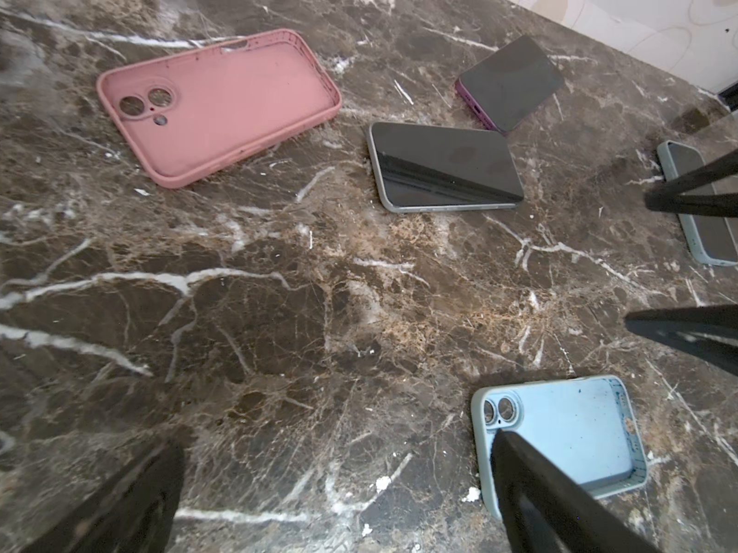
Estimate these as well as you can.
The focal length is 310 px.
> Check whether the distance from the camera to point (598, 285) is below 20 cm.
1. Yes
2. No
2.
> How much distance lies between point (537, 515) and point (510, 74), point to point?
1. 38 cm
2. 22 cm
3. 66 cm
1.
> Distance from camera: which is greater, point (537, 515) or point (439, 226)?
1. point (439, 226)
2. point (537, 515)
1.
